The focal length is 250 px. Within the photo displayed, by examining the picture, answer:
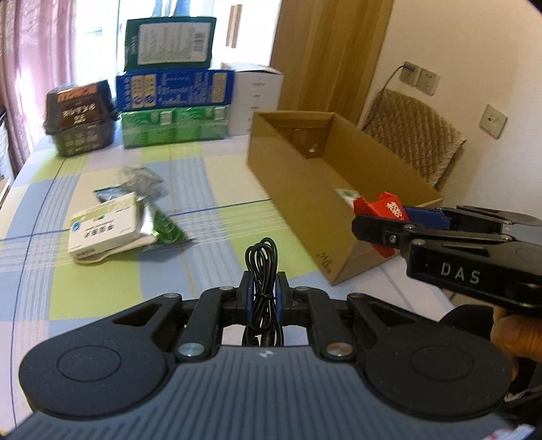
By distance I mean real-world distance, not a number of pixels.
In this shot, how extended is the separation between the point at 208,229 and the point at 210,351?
0.34 meters

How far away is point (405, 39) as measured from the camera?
0.68 m

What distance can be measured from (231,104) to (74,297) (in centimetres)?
52.3

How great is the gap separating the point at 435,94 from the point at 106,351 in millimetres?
985

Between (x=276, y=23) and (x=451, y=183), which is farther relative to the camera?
(x=451, y=183)

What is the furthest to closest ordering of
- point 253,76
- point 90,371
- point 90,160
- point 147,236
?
point 253,76
point 90,160
point 147,236
point 90,371

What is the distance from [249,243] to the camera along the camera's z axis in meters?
0.38

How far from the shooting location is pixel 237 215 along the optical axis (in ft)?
1.39

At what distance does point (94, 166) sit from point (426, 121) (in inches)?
37.85

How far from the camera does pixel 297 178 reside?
1.197 feet

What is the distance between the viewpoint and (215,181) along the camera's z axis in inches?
18.92

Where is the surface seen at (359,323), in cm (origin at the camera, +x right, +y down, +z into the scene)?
(3.3, 3.8, 7.9)

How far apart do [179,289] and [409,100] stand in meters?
0.90

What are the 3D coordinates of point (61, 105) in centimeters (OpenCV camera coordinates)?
(-43.8, -23.8, 36.9)

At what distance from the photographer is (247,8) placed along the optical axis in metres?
0.73

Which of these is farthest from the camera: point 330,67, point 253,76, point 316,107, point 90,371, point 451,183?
point 316,107

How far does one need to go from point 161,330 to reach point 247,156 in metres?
0.48

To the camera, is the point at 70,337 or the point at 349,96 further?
the point at 349,96

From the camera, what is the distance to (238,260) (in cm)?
35.4

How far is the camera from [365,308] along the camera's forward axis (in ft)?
0.27

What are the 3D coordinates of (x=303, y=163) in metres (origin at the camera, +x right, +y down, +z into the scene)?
(0.052, -0.072, 0.341)

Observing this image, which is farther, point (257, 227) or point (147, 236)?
point (257, 227)

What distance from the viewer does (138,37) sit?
364 millimetres
